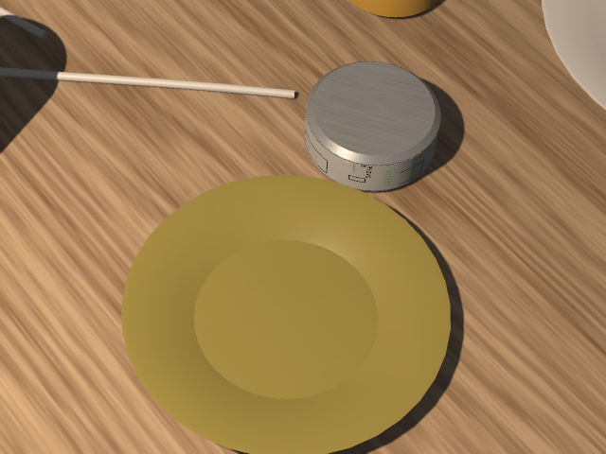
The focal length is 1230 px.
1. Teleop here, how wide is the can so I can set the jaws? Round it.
about 8 cm
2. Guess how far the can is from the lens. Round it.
about 76 cm
